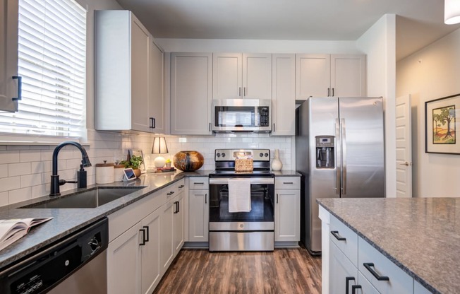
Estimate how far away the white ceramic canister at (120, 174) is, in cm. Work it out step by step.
Edges: (119, 164), (119, 181)
Real span ≈ 15.8 cm
Apparent span = 181 − 164 = 17 px
Focal length ≈ 230 px
Depth = focal length × real span ÷ apparent span = 230 × 15.8 ÷ 17 = 213.8 cm
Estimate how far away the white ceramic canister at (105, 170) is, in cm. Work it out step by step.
Edges: (104, 160), (104, 184)
Real span ≈ 20.3 cm
Apparent span = 184 − 160 = 24 px
Depth = focal length × real span ÷ apparent span = 230 × 20.3 ÷ 24 = 194.5 cm
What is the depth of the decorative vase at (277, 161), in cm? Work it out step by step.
Edges: (276, 149), (276, 171)
Real span ≈ 30.0 cm
Apparent span = 171 − 149 = 22 px
Depth = focal length × real span ÷ apparent span = 230 × 30.0 ÷ 22 = 313.6 cm
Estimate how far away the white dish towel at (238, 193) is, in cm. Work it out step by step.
Edges: (239, 178), (239, 212)
Real span ≈ 39.3 cm
Apparent span = 212 − 178 = 34 px
Depth = focal length × real span ÷ apparent span = 230 × 39.3 ÷ 34 = 265.9 cm
